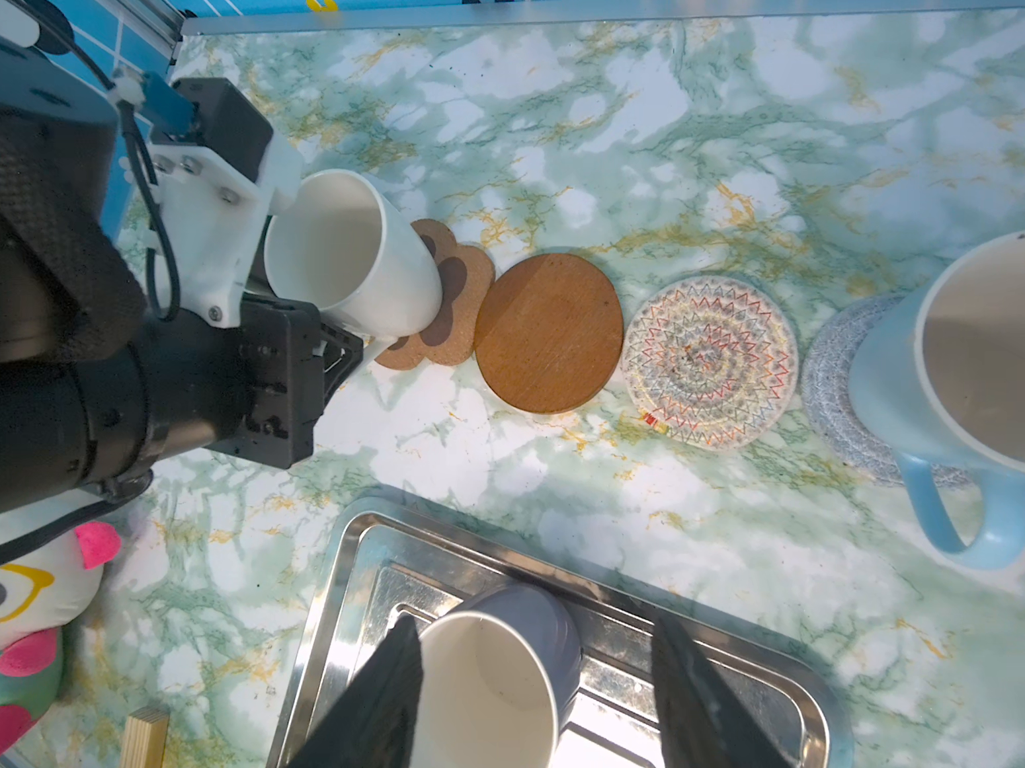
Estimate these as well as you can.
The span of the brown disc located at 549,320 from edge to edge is 107 mm.
